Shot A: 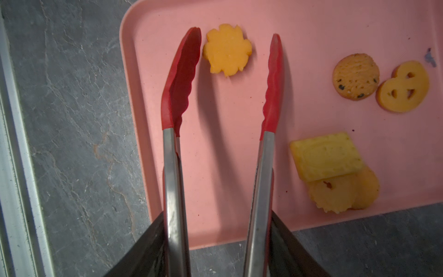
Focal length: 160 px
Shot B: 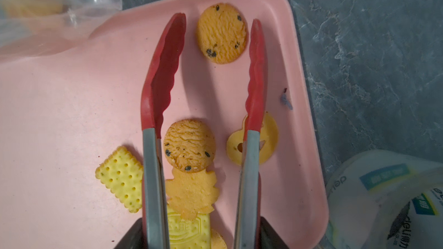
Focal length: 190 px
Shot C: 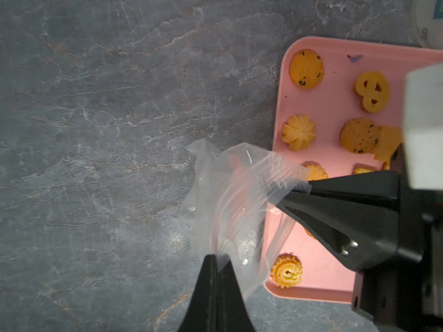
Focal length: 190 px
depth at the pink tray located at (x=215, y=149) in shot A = 0.154 metres.
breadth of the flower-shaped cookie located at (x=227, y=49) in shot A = 0.041 metres.
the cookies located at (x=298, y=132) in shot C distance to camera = 0.229 metres.
